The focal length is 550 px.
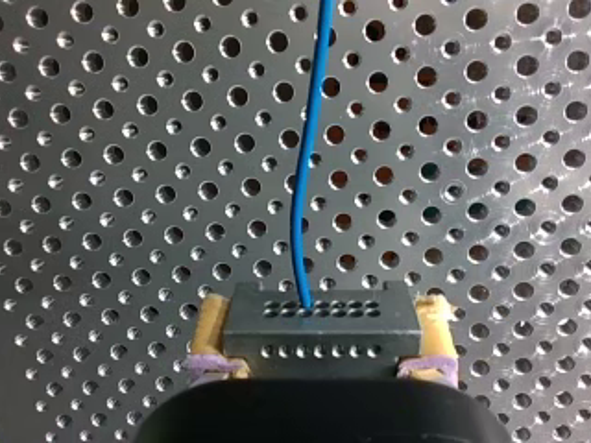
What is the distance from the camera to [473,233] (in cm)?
23.9

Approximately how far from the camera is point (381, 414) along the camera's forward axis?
0.234 feet

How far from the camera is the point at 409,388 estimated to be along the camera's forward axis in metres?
0.076

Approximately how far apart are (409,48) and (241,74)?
69 millimetres

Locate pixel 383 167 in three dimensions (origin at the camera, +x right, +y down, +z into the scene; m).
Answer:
(0.038, -0.023, 0.237)

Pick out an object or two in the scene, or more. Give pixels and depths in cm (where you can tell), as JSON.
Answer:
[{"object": "black connector", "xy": [320, 320], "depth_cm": 11.3}, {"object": "blue cable", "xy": [305, 176]}]

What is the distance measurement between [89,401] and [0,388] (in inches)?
1.89

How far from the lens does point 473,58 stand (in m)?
0.218

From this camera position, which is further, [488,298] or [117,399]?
[117,399]

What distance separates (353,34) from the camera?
22.2 cm

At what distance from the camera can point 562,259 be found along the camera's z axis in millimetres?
238

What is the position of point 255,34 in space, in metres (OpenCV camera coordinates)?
(-0.016, -0.075, 0.227)

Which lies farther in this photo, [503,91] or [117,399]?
[117,399]

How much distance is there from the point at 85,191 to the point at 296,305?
170 millimetres

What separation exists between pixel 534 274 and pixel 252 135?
0.138 meters

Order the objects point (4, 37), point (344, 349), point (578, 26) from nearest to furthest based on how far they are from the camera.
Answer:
point (344, 349), point (578, 26), point (4, 37)

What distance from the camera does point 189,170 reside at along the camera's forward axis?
0.254 meters

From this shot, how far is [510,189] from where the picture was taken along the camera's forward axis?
0.231 meters
